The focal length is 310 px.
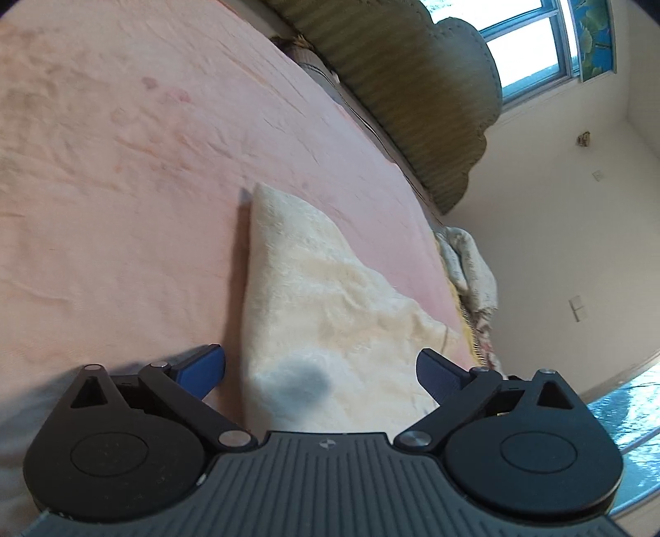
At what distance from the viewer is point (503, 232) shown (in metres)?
2.083

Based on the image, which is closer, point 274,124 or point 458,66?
point 274,124

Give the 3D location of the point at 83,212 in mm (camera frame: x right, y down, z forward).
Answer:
(-100, -28, 97)

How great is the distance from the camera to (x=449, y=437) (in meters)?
0.064

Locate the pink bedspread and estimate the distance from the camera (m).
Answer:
(123, 186), 0.118 m

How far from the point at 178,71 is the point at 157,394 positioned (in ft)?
0.760

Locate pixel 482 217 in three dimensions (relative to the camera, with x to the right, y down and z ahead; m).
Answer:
(1.243, -0.493, 2.232)

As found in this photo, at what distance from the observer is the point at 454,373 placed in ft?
0.340

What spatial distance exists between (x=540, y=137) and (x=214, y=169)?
2.372 meters

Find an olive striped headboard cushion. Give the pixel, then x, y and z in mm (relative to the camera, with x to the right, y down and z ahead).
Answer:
(417, 91), at (451, -936, 1293)

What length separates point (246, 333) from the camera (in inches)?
5.44

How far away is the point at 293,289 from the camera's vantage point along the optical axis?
0.160 m

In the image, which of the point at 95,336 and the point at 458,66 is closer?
the point at 95,336

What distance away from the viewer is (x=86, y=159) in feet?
0.336

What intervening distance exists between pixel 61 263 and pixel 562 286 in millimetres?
2383

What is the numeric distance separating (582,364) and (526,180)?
1.467m

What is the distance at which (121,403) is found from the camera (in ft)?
0.215

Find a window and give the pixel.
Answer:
(532, 45)

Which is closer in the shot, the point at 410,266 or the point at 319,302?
the point at 319,302

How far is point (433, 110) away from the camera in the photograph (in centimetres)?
141.4

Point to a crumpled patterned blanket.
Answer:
(470, 269)
